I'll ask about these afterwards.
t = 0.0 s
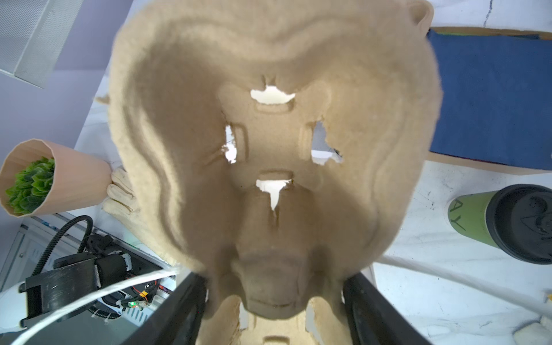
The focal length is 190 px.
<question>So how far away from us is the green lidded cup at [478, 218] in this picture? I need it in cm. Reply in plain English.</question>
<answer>From the lens, the green lidded cup at [478, 218] is about 26.7 centimetres away.</answer>
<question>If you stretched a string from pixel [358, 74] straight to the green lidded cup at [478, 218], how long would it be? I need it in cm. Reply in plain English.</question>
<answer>Straight-line distance, pixel [358, 74] to the green lidded cup at [478, 218]: 34.3 centimetres.</answer>
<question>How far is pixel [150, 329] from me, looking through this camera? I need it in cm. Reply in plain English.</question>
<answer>The range from the camera to pixel [150, 329] is 6.1 centimetres.</answer>
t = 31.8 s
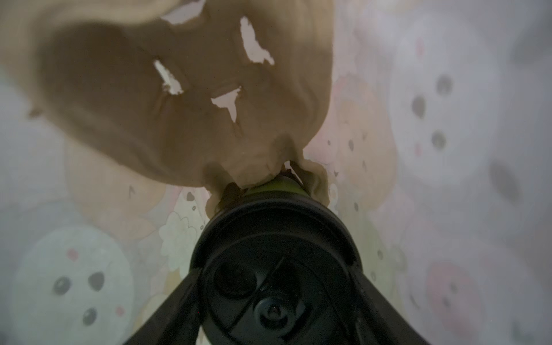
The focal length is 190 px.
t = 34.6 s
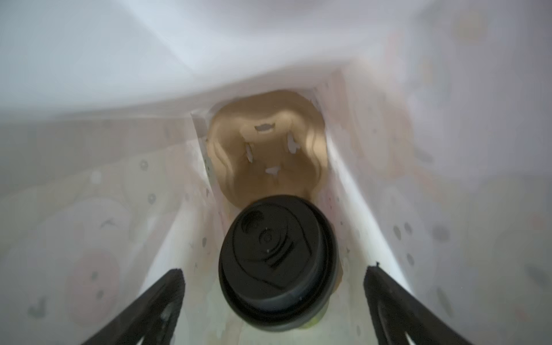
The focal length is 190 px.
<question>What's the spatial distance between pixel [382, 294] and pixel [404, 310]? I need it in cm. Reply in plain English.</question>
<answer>In the real scene, pixel [382, 294] and pixel [404, 310] are separated by 1.4 centimetres, point to point.</answer>
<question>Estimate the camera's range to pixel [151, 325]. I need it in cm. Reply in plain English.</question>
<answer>Seen from the camera, pixel [151, 325] lies at a depth of 7.4 centimetres.</answer>
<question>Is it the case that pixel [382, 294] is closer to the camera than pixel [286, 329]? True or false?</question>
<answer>True</answer>
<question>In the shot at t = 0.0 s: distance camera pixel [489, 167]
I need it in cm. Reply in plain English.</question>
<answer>In camera coordinates, pixel [489, 167] has a depth of 33.4 centimetres.</answer>
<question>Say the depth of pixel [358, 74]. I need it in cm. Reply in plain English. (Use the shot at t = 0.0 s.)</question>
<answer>The camera depth at pixel [358, 74] is 6.1 centimetres.</answer>
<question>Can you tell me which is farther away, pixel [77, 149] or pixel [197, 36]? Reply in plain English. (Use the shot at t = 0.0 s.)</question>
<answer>Comparing how far pixel [77, 149] and pixel [197, 36] are from the camera, the farther is pixel [77, 149].</answer>
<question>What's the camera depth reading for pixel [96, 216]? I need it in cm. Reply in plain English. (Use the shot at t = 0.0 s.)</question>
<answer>Pixel [96, 216] sits 46.0 centimetres from the camera.</answer>
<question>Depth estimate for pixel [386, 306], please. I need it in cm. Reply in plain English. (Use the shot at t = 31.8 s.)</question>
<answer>The depth of pixel [386, 306] is 5.9 centimetres.</answer>
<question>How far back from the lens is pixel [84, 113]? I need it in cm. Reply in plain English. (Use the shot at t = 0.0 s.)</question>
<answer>The distance between the lens and pixel [84, 113] is 51.4 centimetres.</answer>
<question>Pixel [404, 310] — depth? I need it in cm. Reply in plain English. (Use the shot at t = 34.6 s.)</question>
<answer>The camera is separated from pixel [404, 310] by 6.8 centimetres.</answer>
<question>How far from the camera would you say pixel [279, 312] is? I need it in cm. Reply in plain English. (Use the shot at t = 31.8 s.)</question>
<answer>Judging by eye, pixel [279, 312] is 7.1 centimetres from the camera.</answer>
